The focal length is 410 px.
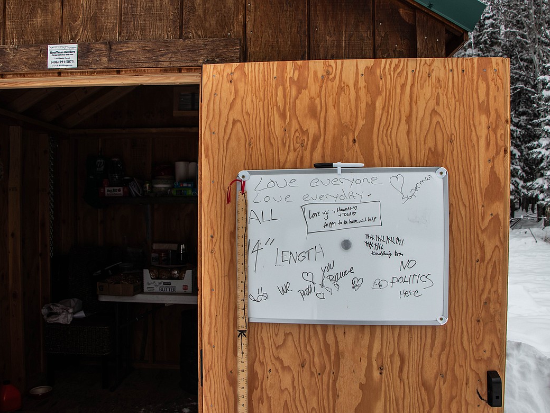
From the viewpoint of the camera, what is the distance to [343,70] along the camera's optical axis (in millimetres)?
1895

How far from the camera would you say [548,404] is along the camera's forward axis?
3019 mm

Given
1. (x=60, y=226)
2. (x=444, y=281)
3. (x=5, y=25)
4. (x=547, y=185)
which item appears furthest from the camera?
(x=547, y=185)

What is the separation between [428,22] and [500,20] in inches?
720

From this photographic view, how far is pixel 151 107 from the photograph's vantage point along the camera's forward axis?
426 cm

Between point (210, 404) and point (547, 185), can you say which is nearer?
point (210, 404)

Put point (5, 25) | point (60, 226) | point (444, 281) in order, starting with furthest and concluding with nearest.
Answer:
point (60, 226) → point (5, 25) → point (444, 281)

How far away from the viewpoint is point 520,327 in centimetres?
585

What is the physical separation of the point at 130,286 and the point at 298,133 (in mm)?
2481

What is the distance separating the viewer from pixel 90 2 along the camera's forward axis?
7.04 ft

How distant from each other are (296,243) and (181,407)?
2.40 meters

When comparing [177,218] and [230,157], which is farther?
[177,218]

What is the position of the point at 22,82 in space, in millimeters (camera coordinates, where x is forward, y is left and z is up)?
(2210, 1380, 677)

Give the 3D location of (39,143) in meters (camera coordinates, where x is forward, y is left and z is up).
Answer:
(4.03, 2.34, 0.63)

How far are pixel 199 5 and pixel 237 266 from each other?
1350 millimetres

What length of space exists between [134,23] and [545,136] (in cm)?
1542

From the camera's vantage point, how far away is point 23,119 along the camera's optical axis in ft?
12.1

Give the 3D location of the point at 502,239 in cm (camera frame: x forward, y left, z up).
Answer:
(185, -103, -15)

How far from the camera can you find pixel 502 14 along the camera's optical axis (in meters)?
17.1

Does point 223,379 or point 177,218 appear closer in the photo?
point 223,379

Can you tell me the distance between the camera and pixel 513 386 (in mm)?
3229

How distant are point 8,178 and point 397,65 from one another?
3459 mm

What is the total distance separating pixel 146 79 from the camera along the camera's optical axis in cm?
214
